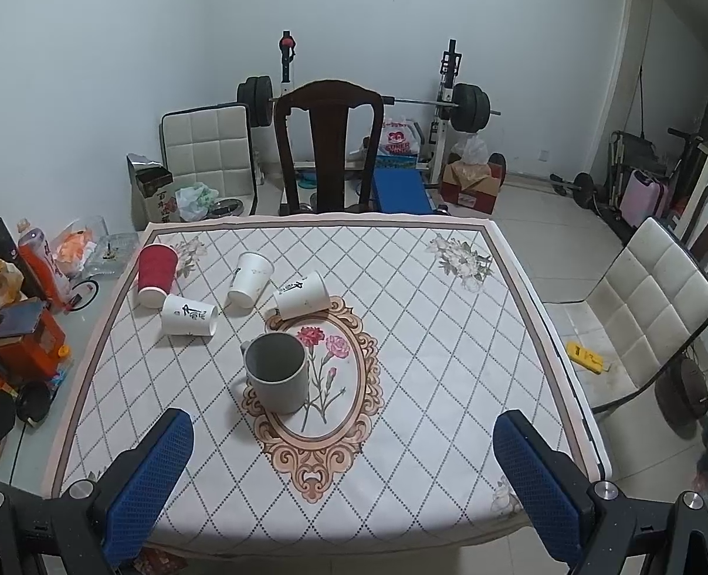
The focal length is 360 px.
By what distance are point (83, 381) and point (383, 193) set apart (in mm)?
1688

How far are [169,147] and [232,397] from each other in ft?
4.266

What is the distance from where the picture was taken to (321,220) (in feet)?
2.794

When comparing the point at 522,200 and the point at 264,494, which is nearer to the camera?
the point at 264,494

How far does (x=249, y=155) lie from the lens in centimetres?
141.6

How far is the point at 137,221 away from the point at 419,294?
111.0 centimetres

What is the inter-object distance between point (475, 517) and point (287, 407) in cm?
30.6

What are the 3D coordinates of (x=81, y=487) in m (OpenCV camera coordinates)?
(-0.070, 0.050, 0.062)

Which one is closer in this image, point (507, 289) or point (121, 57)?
point (507, 289)

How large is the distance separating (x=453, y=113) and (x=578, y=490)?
231.3 cm

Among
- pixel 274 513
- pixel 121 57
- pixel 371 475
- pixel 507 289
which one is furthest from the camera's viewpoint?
pixel 121 57

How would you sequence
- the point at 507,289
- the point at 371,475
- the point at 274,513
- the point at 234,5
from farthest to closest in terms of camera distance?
the point at 234,5 → the point at 507,289 → the point at 371,475 → the point at 274,513

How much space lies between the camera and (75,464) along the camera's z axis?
1.277 ft

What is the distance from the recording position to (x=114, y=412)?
18.38 inches

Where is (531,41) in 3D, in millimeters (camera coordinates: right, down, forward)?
(1242, -1734, 1867)

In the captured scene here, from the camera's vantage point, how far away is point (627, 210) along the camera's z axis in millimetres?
2191

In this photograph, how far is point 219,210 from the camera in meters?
1.398

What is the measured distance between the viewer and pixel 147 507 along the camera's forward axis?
2.94 inches

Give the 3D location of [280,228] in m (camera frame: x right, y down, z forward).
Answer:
(-0.171, -0.139, 0.825)

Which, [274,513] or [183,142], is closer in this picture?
[274,513]

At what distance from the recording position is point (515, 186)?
2678mm

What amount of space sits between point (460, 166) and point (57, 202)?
2143 millimetres

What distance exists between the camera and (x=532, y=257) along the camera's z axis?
1992mm
